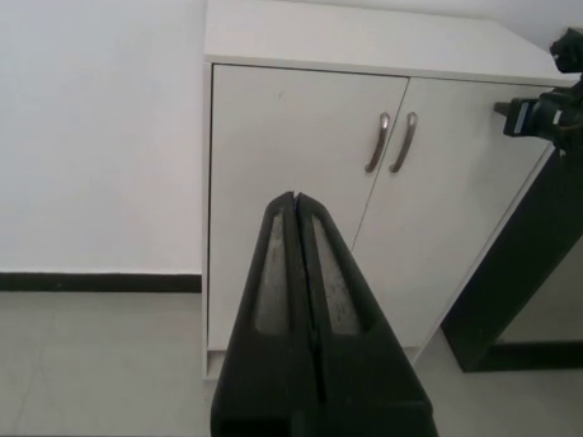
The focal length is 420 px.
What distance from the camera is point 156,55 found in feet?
2.352

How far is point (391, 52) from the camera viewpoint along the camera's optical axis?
0.548 metres

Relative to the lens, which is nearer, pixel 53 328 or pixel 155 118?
pixel 155 118

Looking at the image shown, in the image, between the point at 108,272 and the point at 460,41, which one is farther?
the point at 108,272

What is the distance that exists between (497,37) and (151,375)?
0.956m

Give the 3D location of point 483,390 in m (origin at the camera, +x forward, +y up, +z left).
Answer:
(1.064, -0.429, -0.475)

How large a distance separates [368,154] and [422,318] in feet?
1.490

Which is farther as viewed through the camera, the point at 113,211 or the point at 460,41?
the point at 113,211

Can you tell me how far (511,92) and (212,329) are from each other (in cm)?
62.1

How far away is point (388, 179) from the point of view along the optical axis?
2.034 ft

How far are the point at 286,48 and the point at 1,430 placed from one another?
89.4 centimetres

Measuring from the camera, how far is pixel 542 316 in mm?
947

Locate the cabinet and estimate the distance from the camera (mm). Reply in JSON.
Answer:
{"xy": [288, 156], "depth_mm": 560}

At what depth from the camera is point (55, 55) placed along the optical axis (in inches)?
27.22

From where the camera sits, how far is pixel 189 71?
744 mm

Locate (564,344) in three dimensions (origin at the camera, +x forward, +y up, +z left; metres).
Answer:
(1.060, -0.310, -0.665)

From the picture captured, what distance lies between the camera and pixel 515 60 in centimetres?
59.8

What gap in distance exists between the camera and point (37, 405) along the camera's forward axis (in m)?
0.851
